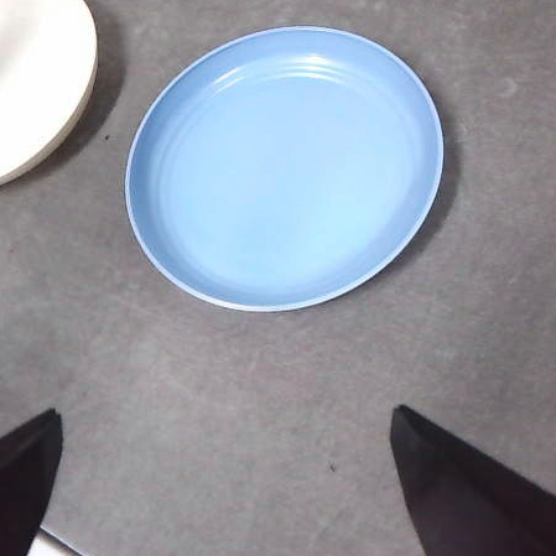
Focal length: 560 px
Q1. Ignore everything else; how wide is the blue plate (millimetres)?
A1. 199 millimetres

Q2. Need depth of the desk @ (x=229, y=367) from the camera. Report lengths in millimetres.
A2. 343 millimetres

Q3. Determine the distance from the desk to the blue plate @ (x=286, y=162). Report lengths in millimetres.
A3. 140 millimetres

